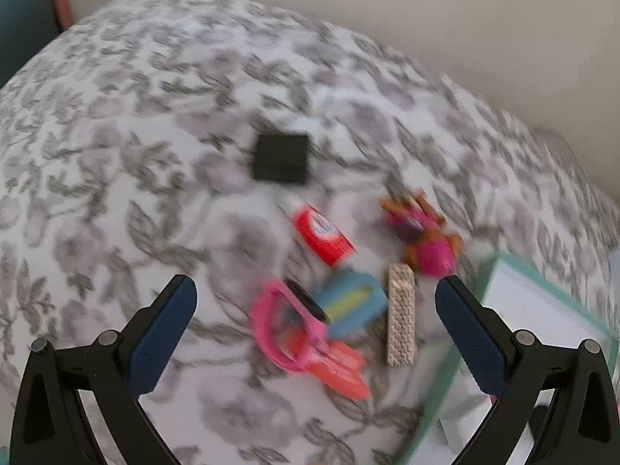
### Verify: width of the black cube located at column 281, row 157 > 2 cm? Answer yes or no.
yes

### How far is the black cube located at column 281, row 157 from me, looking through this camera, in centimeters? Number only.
23.6

